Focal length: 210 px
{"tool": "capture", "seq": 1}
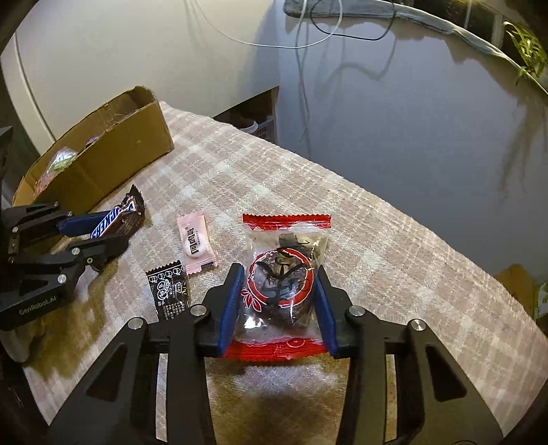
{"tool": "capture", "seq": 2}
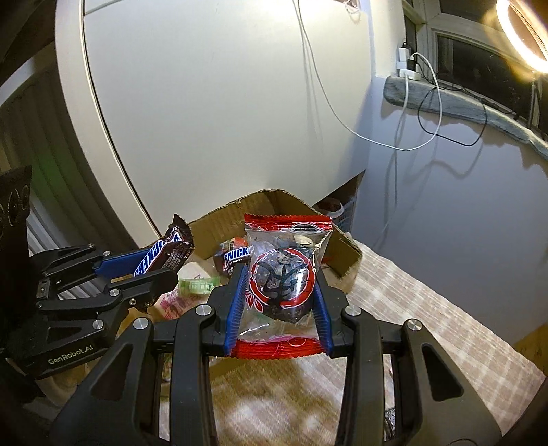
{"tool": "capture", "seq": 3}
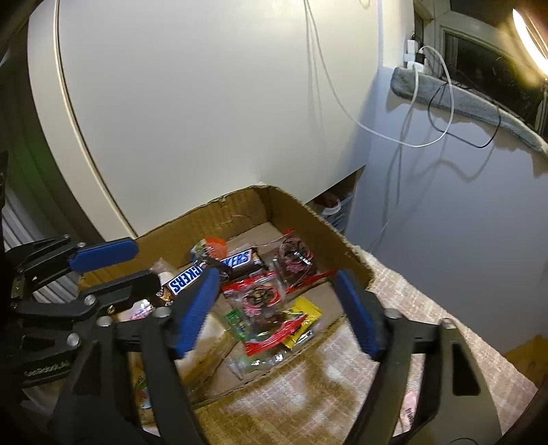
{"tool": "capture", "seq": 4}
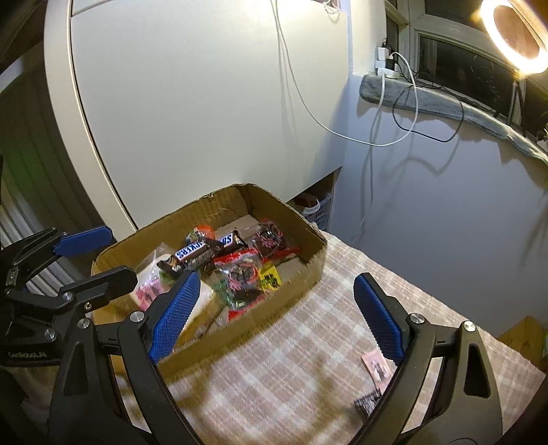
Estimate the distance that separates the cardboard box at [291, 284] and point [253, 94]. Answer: I get 32.6 centimetres.
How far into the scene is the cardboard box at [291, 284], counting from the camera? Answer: It's roughly 18.5 centimetres from the lens.
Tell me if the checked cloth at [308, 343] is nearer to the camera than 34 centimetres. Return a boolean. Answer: true
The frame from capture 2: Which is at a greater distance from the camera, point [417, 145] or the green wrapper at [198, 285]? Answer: Point [417, 145], by depth.
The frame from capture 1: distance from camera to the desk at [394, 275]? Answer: The camera is 12.2 centimetres from the desk at [394, 275].
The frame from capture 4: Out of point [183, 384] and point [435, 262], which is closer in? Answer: Point [183, 384] sits closer.
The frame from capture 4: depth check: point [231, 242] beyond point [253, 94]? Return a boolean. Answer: false
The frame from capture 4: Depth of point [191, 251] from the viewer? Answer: Roughly 21.9 centimetres.
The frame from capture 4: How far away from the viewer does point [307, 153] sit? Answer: Around 53.4 centimetres.
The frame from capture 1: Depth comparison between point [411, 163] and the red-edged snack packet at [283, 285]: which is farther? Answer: Point [411, 163] sits farther back.
